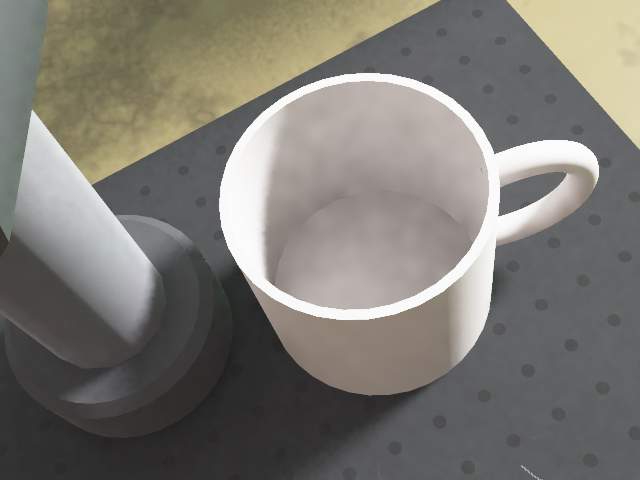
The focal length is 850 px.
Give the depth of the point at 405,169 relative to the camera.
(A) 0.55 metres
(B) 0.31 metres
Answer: B
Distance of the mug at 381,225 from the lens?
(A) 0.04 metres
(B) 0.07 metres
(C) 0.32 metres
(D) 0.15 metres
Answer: C
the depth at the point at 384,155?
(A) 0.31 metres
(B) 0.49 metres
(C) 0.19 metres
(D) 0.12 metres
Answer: A
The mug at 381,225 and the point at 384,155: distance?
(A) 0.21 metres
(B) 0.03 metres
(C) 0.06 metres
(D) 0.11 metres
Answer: B
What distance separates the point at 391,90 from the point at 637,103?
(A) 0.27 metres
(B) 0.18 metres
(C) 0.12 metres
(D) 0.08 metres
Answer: C
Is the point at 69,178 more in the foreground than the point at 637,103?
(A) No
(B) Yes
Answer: B
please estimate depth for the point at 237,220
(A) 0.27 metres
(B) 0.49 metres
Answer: A
